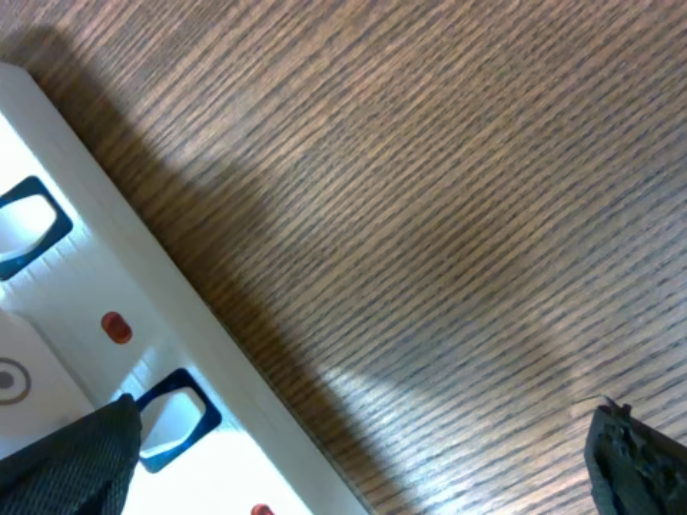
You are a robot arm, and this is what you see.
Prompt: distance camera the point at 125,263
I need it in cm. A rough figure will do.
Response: 10 centimeters

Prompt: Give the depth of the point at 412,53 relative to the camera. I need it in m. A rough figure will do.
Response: 0.10 meters

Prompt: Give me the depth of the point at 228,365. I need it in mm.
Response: 111 millimeters

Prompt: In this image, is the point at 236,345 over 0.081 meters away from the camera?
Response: yep

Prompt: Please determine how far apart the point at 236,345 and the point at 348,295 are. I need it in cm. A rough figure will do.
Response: 3 centimeters

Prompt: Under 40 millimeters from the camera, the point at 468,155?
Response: nope

